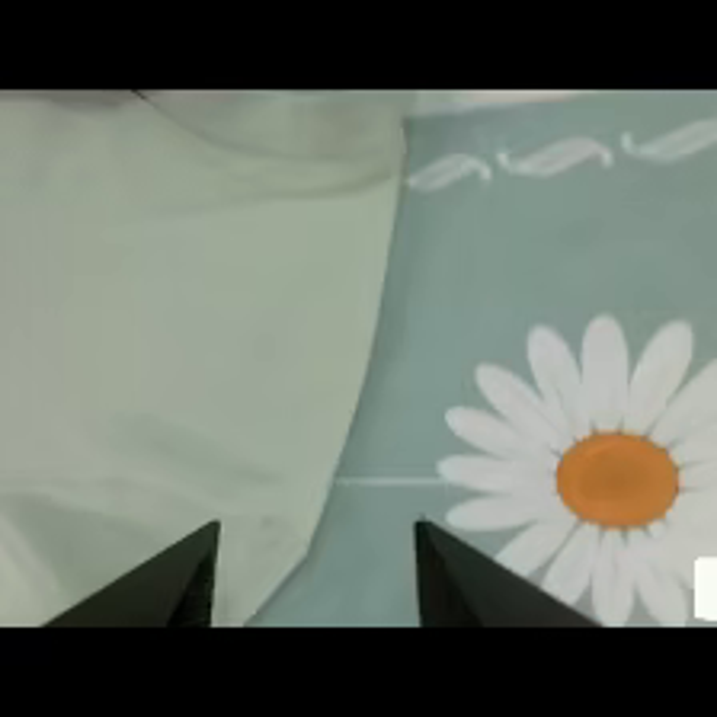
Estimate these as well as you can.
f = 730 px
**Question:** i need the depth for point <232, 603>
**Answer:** Around 33.0 cm.

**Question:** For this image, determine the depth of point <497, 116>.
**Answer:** Around 23.5 cm.

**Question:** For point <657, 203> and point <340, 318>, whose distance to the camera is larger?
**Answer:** Point <340, 318>.

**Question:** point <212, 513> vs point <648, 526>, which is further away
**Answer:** Point <212, 513>.

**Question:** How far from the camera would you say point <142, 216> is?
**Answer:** Around 28.5 cm.

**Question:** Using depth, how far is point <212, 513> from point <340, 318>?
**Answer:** Around 10.9 cm.

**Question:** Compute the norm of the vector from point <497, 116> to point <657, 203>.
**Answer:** Around 5.7 cm.

